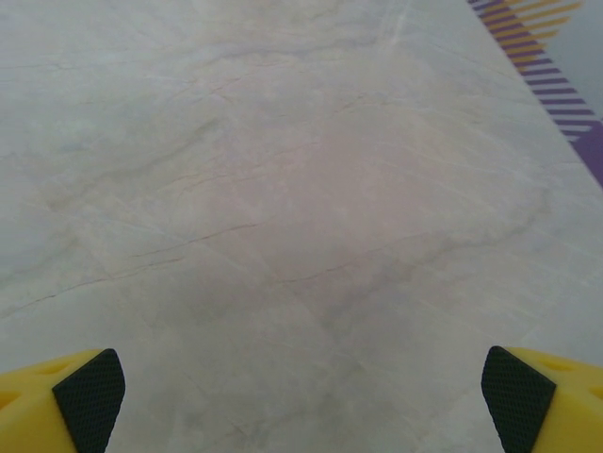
Is the spot at (x=162, y=237) at less than 8.5 cm from the camera? Reply YES or NO.
=> NO.
From where this photo was taken, how far away is the spot at (x=304, y=378), in cm?
=> 15.6 cm.
Is the gap between the camera and the spot at (x=451, y=358) smaller than 7.8 cm? Reply YES or NO.
=> NO.
